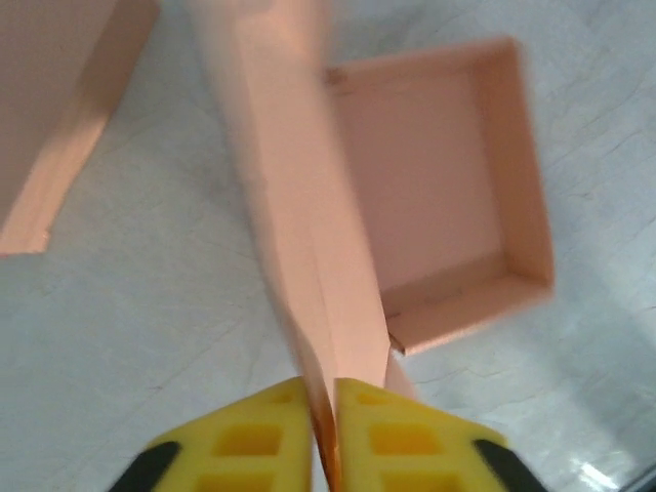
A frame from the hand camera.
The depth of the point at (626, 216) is 12 inches.
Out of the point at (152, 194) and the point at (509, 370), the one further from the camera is the point at (509, 370).
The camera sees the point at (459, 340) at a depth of 11 inches.
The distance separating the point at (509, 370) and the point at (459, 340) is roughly 2 inches.
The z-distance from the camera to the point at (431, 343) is 9 inches.
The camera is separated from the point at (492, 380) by 11 inches.
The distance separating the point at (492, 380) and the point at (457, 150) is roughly 6 inches.
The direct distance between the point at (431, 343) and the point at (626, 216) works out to 7 inches.
